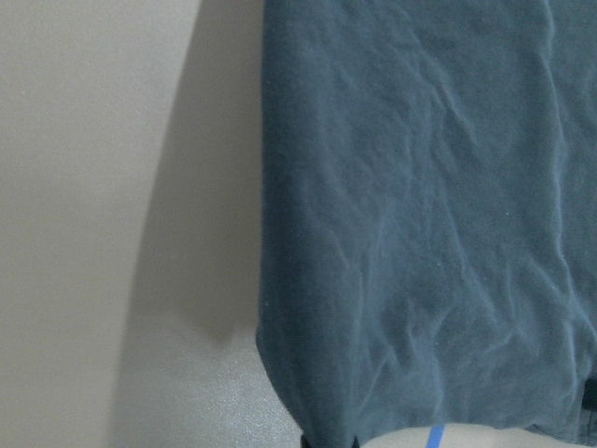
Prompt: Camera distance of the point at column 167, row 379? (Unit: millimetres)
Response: Approximately 173 millimetres.

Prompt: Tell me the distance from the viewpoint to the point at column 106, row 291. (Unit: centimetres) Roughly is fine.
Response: Around 16 centimetres.

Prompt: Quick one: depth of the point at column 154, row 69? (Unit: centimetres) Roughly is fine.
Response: Depth: 16 centimetres.

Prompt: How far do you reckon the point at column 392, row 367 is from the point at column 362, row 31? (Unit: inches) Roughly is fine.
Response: It comes to 6 inches.

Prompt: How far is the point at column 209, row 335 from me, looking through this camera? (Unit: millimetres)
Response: 179 millimetres from the camera.

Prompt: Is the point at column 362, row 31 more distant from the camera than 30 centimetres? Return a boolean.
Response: False

